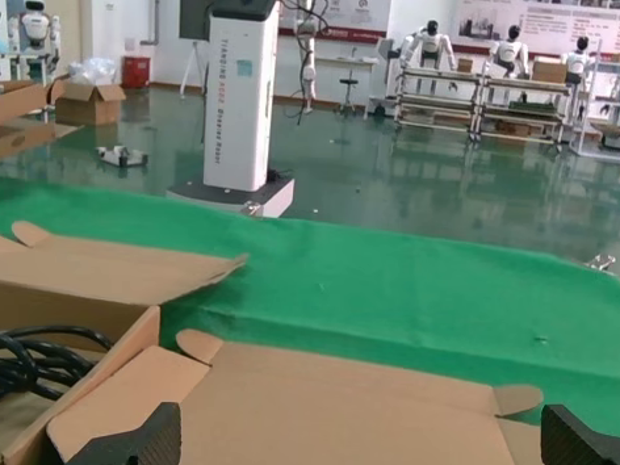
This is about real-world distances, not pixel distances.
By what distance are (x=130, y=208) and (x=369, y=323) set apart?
1.443ft

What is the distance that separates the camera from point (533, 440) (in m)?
0.395

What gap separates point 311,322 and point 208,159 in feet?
7.289

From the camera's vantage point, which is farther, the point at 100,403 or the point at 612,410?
the point at 612,410

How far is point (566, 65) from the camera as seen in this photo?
18.096 feet

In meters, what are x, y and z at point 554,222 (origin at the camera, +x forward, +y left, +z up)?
(3.567, -1.722, 0.070)

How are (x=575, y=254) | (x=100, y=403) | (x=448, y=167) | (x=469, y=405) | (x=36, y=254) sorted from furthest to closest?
(x=448, y=167) > (x=575, y=254) > (x=36, y=254) > (x=469, y=405) > (x=100, y=403)

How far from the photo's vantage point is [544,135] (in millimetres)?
5834

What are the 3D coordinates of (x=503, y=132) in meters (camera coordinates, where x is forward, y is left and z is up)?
(5.959, -2.289, 1.188)

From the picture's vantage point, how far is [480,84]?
5.811 metres

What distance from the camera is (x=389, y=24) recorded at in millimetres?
6281

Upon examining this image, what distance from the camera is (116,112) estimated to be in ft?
18.614

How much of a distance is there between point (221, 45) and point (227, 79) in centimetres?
16.4

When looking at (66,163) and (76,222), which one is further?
(66,163)

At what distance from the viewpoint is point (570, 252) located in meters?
3.112

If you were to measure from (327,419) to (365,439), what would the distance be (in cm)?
3.2

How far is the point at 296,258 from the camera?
67.6cm

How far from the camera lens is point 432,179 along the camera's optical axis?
433.9 cm

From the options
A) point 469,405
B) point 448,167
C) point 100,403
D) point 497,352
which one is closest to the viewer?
point 100,403

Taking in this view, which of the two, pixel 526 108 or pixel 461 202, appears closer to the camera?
pixel 461 202

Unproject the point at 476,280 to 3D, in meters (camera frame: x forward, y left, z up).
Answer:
(0.665, -0.215, -0.062)

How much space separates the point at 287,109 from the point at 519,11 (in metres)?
3.008
